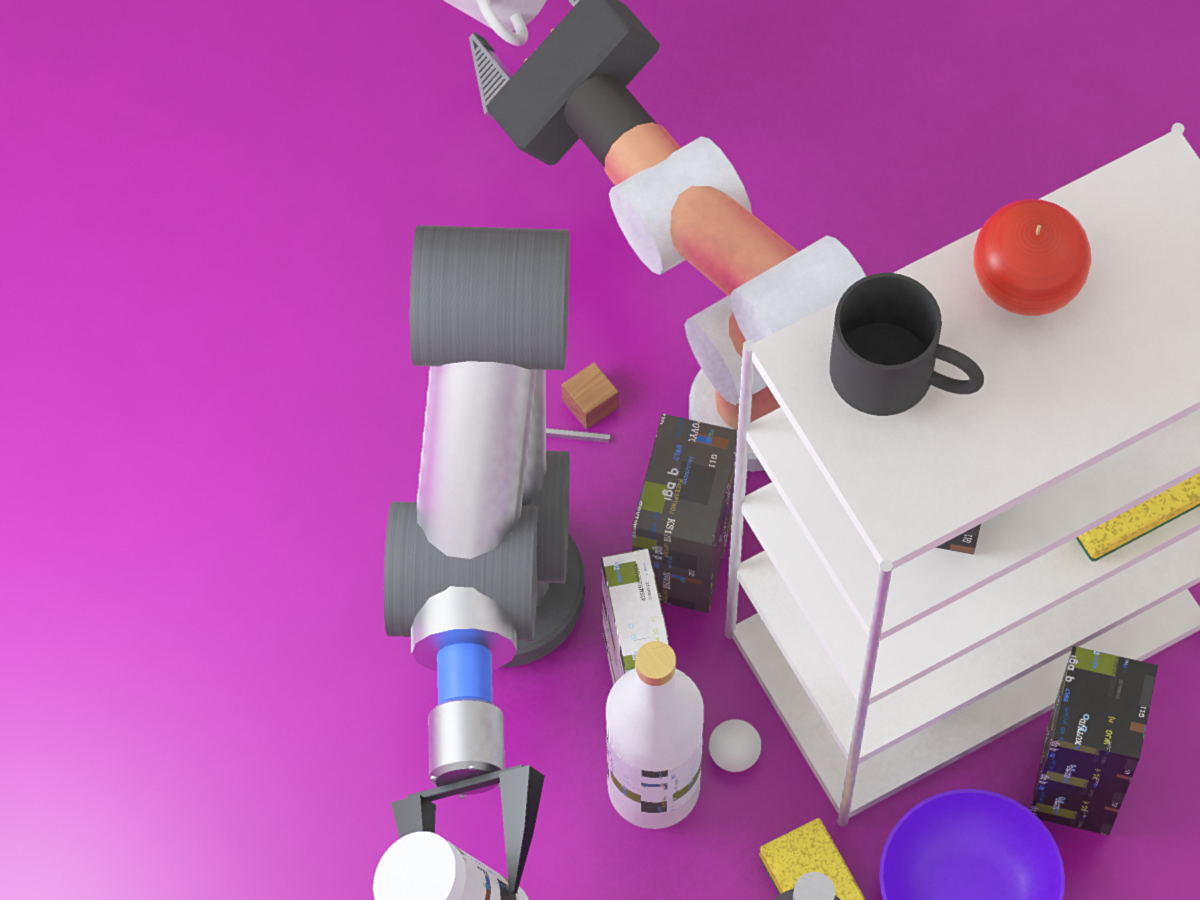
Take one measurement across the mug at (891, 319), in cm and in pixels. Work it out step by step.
Actual span ≈ 9.5 cm
Endpoints: (878, 273), (915, 404)
Span in pixels = √((915 - 878)² + (404 - 273)²) = 136 px
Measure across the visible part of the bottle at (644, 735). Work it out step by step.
Actual span ≈ 7.4 cm
Endpoints: (606, 735), (702, 735)
Span in pixels = 702 - 606 = 96 px
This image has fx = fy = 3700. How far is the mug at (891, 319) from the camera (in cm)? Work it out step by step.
Distance = focal length × actual span / span in pixels = 3700 × 9.5 / 136 = 258.5 cm
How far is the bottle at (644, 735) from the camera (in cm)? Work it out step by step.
Distance = focal length × actual span / span in pixels = 3700 × 7.4 / 96 = 285.2 cm
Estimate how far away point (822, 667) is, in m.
2.916
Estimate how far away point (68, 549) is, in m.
3.129
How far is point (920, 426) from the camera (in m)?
2.540
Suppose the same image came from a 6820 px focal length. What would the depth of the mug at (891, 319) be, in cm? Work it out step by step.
Distance = focal length × actual span / span in pixels = 6820 × 9.5 / 136 = 476.4 cm
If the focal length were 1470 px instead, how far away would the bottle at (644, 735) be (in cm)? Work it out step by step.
Distance = focal length × actual span / span in pixels = 1470 × 7.4 / 96 = 113.3 cm
